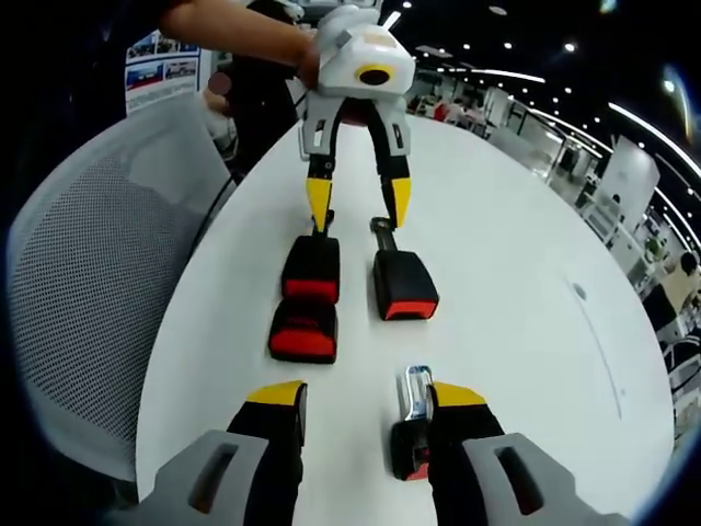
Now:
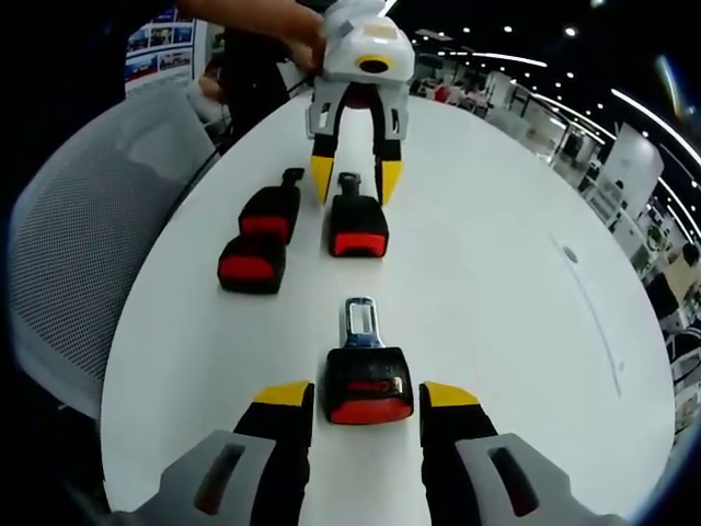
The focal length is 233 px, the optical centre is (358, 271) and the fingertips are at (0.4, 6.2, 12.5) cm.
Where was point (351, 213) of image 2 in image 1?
[398, 273]
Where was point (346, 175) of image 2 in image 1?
[379, 221]
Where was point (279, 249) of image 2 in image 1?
[333, 318]
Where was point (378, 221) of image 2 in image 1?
[427, 284]
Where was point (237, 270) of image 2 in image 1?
[292, 344]
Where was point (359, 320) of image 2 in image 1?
[417, 388]
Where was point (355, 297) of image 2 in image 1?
[414, 366]
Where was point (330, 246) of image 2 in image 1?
[379, 309]
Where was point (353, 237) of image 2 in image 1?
[407, 304]
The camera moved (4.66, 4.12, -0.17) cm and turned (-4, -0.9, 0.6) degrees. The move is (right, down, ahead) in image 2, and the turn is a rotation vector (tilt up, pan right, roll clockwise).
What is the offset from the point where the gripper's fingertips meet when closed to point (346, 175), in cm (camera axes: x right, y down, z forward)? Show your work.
In image 1: (379, 221)
Lens distortion: small
Corrected for the turn = (379, 221) rotated by (4, 0.9, -0.6) degrees = (382, 203)
Disparity in x = 382 − 346 = 36 px
Pixels from centre = 382 − 358 = 24 px
Depth = (focal length × move right − pixels from centre × move ahead) ÷ disparity = (233 × 4.66 − 24 × (-0.17)) ÷ 36 = (1085.78 − (-4.08)) ÷ 36 = 1089.86 ÷ 36 = 30.3 cm
Right of the camera ≈ -1.6 cm
Down from the camera ≈ -13.2 cm
From the fingertips = (right, down, depth) − fingertips = (-1.6, -13.2, 30.3) − (0.4, 6.2, 12.5) = (-2.0, -19.4, 17.8) cm
Between the fingers? no
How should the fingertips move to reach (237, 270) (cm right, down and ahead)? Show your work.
In image 1: (292, 344)
Lens distortion: too large to triangulate
Depth by eye ≈ 15.7 cm
Right of the camera ≈ -9.1 cm
Down from the camera ≈ -0.1 cm
From the fingertips = (right, down, depth) − fingertips = (-9.1, -0.1, 15.7) − (0.4, 6.2, 12.5) = (-9.5, -6.3, 3.2) cm
Between the fingers? no
